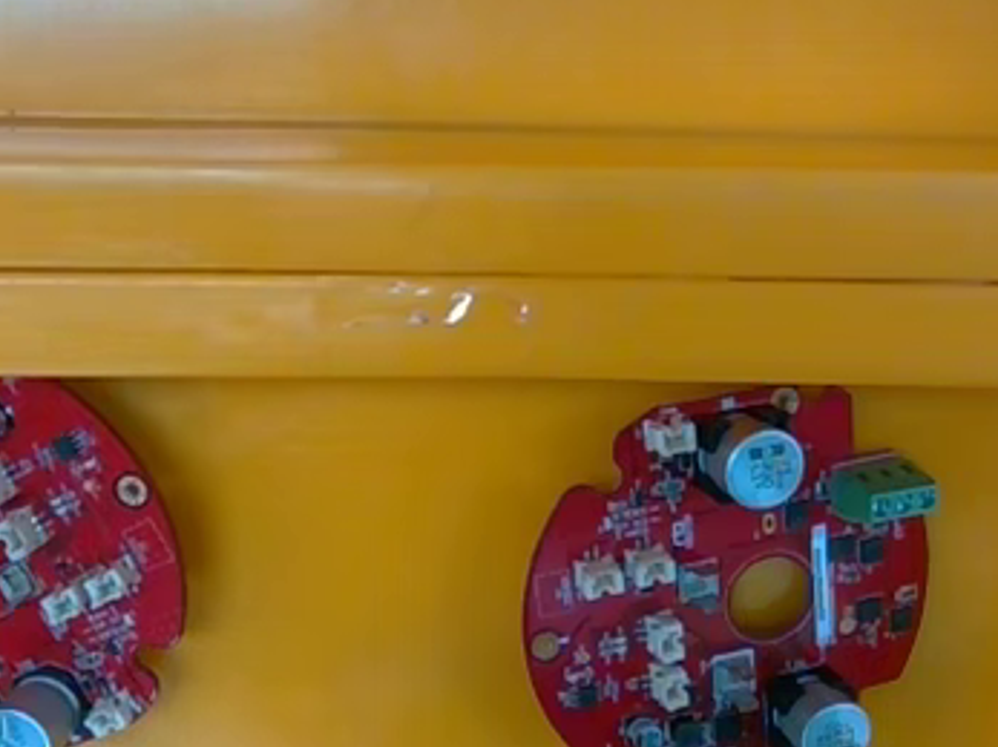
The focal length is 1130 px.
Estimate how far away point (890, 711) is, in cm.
26.0
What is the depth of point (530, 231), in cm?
15.9
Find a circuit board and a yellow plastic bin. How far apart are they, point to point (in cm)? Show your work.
Circuit board: pixel (625, 624), depth ≈ 23.5 cm
Yellow plastic bin: pixel (366, 107), depth ≈ 21.3 cm
Gap in the image plane ≈ 11.2 cm
Depth gap = 23.5 - 21.3 = 2.2 cm
Straight-line distance = √(gap in the image plane² + depth gap²) = √(11.2² + 2.2²) = 11.4 cm
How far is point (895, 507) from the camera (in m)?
0.23
